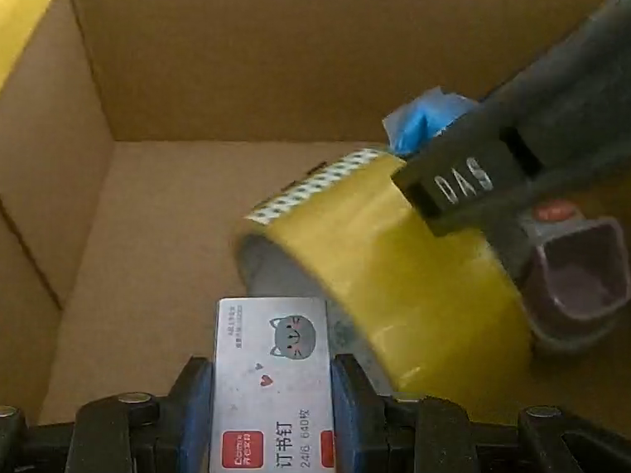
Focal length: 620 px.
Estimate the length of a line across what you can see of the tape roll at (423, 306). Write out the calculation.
Physical size ≈ 8.4 cm
Edge pixels: (280, 194), (523, 373)
Apparent size = √((523 - 280)² + (373 - 194)²) = 302 px
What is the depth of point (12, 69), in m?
0.182
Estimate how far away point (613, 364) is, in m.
0.205
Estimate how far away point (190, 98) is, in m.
0.265
